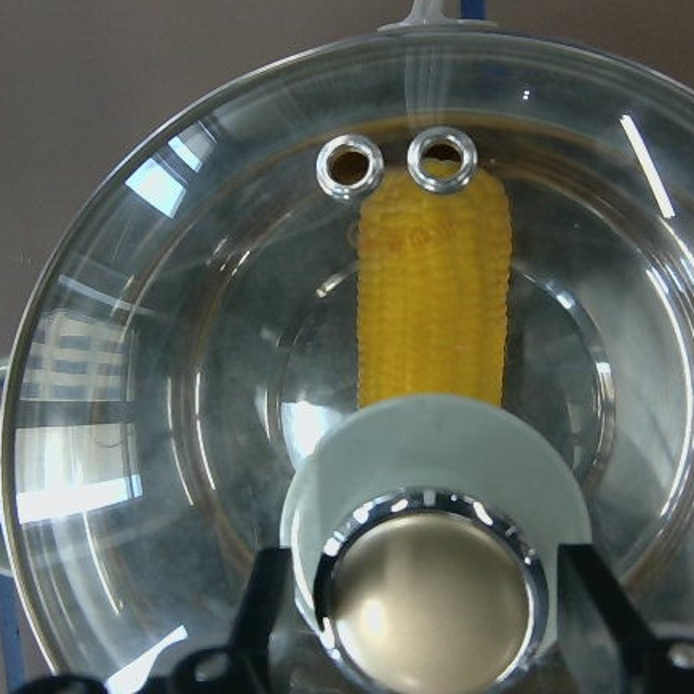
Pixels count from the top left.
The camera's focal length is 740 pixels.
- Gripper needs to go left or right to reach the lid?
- Right.
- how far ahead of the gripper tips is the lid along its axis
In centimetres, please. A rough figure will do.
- About 10 cm.
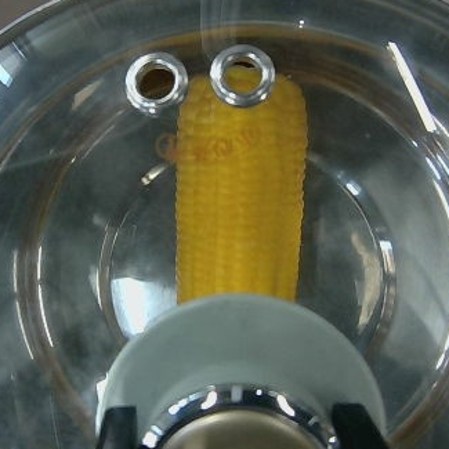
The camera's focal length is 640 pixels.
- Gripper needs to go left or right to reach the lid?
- Left.
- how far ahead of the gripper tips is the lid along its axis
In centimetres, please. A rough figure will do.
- About 9 cm.
